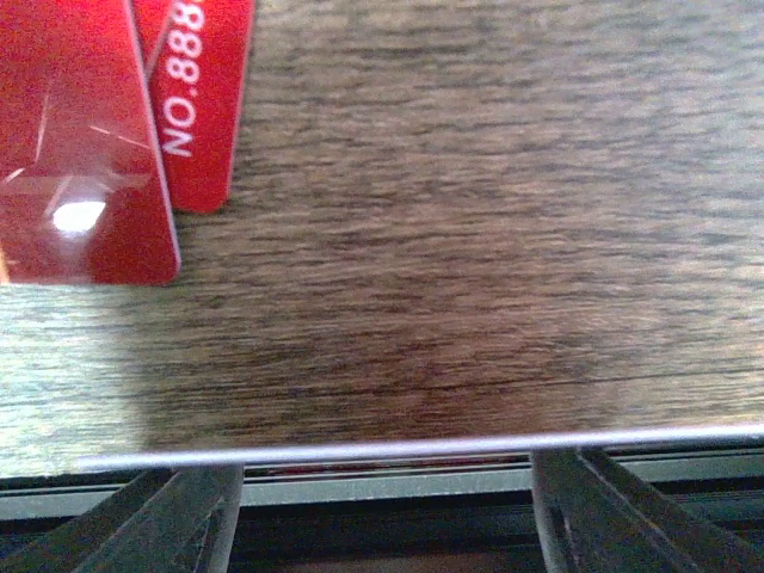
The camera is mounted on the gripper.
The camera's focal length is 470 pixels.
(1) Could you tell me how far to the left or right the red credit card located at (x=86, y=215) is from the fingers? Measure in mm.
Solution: 32 millimeters left
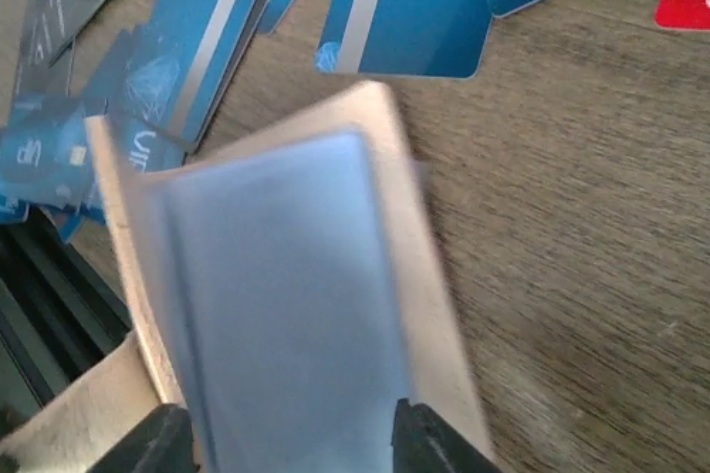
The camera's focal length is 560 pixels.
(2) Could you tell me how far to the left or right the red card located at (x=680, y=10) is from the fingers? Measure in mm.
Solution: 83 millimeters right
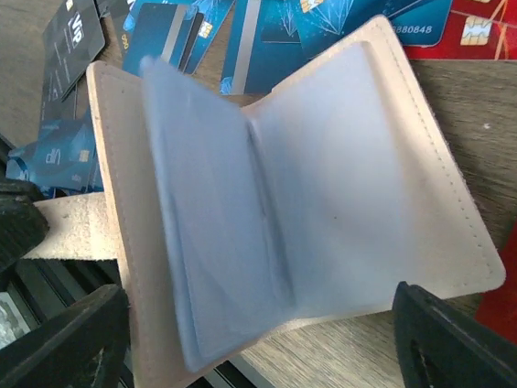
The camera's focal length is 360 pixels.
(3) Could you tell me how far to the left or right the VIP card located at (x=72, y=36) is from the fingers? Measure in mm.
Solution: 153 millimeters left
